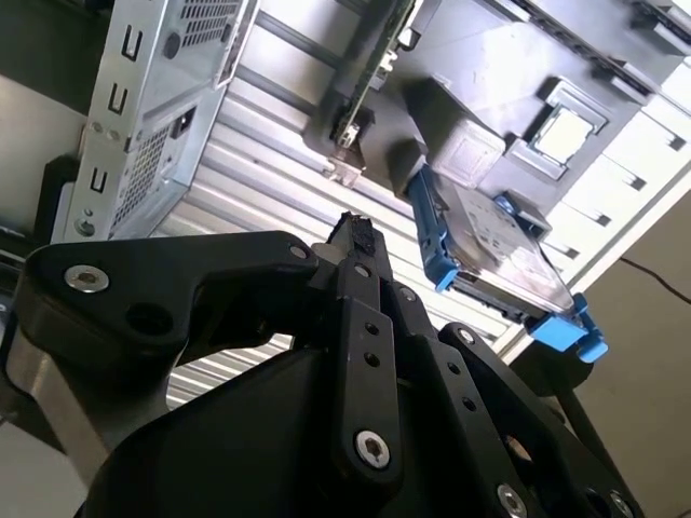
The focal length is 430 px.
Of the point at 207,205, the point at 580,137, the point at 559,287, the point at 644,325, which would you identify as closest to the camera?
the point at 559,287

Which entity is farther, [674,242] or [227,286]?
[674,242]

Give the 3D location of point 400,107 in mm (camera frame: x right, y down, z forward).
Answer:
(42, -115, 325)

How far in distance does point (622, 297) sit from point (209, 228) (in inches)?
61.82

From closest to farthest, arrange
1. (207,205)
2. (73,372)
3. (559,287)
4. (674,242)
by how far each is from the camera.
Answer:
(73,372), (559,287), (207,205), (674,242)

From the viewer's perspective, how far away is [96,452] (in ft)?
0.198

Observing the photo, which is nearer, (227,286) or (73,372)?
(73,372)

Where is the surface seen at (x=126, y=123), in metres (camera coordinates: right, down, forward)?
(-0.086, -0.054, 0.168)

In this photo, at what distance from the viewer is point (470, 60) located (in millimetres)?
306

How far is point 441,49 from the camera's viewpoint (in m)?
0.302

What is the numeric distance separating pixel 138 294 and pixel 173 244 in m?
0.018

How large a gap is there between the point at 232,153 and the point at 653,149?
34.7cm

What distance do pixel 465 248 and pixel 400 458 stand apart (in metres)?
0.191

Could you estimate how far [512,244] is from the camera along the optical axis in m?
0.287

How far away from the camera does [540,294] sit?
24.6 centimetres

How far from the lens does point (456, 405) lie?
7.9cm

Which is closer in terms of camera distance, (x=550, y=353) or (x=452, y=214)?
(x=452, y=214)

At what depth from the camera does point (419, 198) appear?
29.5cm

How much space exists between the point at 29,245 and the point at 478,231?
0.252 m

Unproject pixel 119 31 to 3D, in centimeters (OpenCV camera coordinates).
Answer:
(-8.0, -8.1, 15.1)

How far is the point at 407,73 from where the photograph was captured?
1.023ft

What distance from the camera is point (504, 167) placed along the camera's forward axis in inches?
13.72
